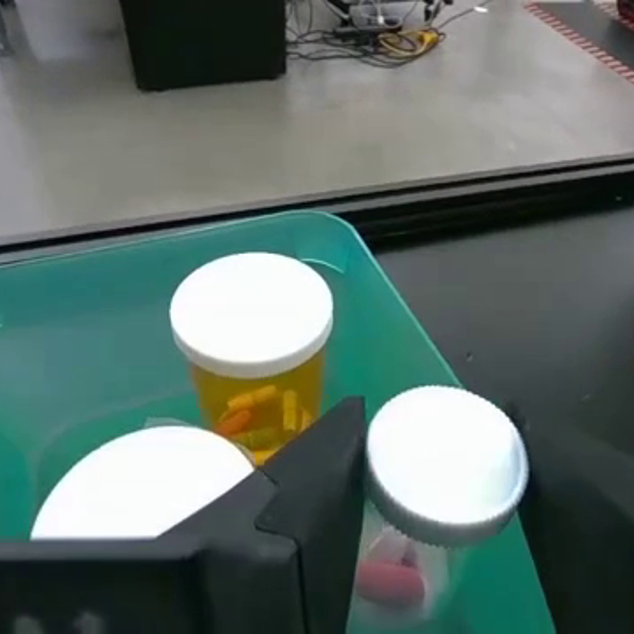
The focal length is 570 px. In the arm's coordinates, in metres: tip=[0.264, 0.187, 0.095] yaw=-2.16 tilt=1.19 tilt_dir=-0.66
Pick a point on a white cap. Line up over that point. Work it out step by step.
White cap: at (446, 462)
Spot straight below the gripper: (440, 421)
Gap right in the image ≈ -0.003 m
Gap up in the image ≈ -0.017 m
Image right, in the arm's axes = (cos(yaw), sin(yaw)) = (cos(-2.16), sin(-2.16)) = (-0.556, -0.831)
Image up, in the arm's axes = (-sin(yaw), cos(yaw)) = (0.831, -0.556)
Move = gap right · image right + gap up · image up = -0.003 · (-0.556, -0.831) + (-0.017) · (0.831, -0.556) = (-0.012, 0.012) m
Goal = tip + move = (0.264, 0.187) + (-0.012, 0.012) = (0.252, 0.199) m
Length of the move = √((-0.012)² + 0.012²) = 0.017 m
Lined up already (within 0.02 m)? 0.017 < 0.02, so yes
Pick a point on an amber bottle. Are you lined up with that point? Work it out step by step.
Amber bottle: at (252, 349)
Spot straight below the gripper: (440, 421)
Gap right in the image ≈ -0.042 m
Gap up in the image ≈ 0.037 m
Image right, in the arm's axes = (cos(yaw), sin(yaw)) = (cos(-2.16), sin(-2.16)) = (-0.556, -0.831)
Image up, in the arm's axes = (-sin(yaw), cos(yaw)) = (0.831, -0.556)
Move = gap right · image right + gap up · image up = -0.042 · (-0.556, -0.831) + 0.037 · (0.831, -0.556) = (0.054, 0.014) m
Goal = tip + move = (0.264, 0.187) + (0.054, 0.014) = (0.318, 0.201) m
Length of the move = √(0.054² + 0.014²) = 0.056 m
Lined up (within 0.02 m)? 0.056 ≥ 0.02, so no
